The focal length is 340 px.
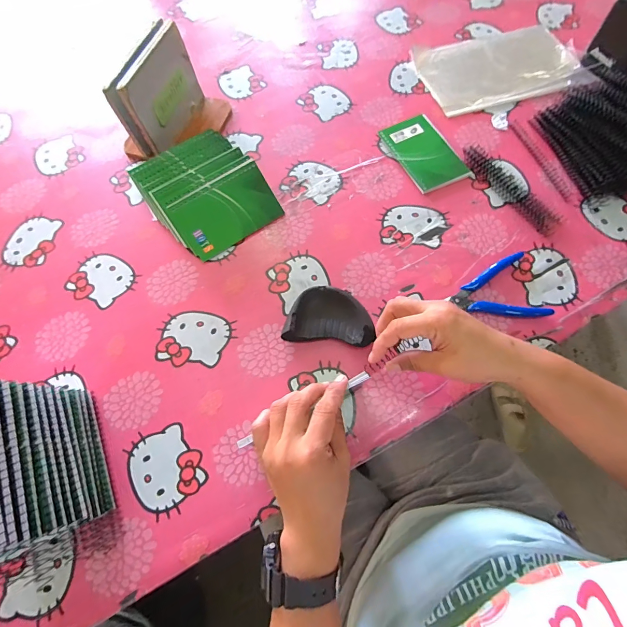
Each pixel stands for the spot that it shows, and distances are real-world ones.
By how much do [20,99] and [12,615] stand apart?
0.752 metres

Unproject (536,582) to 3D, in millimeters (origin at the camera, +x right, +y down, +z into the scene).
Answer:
(156, 188, 241)

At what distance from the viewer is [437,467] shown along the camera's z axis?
45.7 cm

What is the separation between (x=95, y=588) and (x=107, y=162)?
1.803 ft

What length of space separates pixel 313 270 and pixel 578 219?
35.8 cm

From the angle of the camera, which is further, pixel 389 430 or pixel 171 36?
pixel 171 36

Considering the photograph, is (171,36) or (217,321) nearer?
(217,321)

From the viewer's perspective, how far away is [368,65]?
0.592m

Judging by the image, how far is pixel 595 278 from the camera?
42.7 centimetres

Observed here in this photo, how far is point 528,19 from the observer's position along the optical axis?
2.030 ft

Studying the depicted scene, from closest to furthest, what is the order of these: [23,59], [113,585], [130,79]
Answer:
[113,585], [130,79], [23,59]

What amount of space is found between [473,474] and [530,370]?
0.751ft

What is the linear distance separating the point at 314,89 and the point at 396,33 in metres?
0.207

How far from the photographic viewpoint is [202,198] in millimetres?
447

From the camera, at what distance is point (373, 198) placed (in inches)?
19.19

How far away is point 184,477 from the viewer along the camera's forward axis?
36.3cm

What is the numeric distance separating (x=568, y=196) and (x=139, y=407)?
61.1 centimetres

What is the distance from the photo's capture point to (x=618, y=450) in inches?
11.38

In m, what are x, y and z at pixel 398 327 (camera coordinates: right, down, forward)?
(0.073, 0.012, 0.294)

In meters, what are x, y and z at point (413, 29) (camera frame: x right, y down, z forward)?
(0.183, -0.521, 0.631)

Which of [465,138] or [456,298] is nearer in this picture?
[456,298]

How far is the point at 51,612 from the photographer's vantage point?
326 millimetres

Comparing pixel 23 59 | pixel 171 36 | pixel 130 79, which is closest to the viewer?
pixel 130 79
